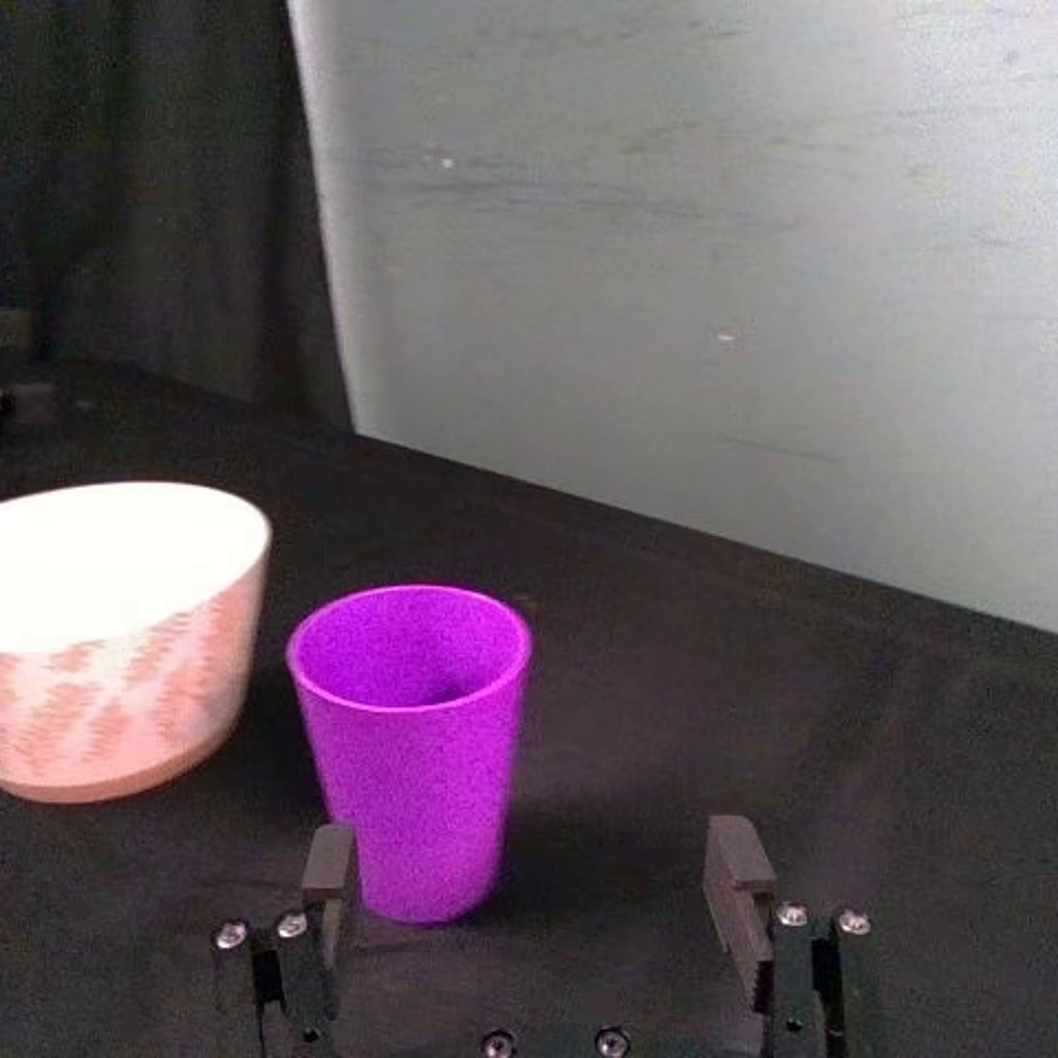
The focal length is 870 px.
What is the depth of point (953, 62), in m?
0.582
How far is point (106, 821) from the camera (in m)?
0.291
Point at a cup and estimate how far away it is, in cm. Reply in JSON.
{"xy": [411, 748], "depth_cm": 21.7}
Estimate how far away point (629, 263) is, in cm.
79.0
